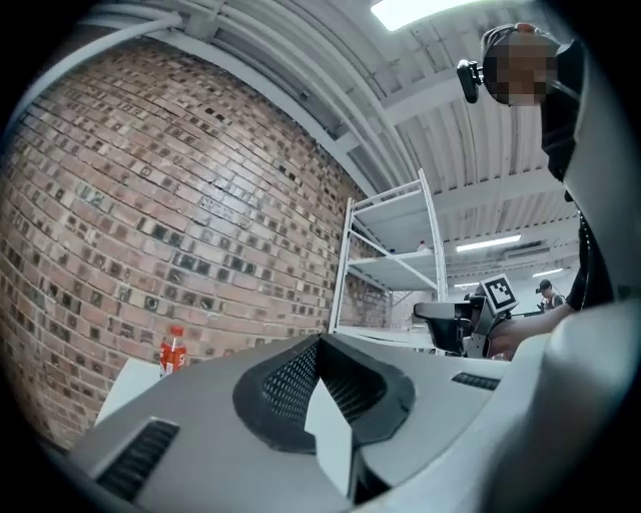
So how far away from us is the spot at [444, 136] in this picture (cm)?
121.0 cm
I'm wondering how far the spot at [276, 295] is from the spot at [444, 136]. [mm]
2335 mm
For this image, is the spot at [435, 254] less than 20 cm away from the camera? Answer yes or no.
no
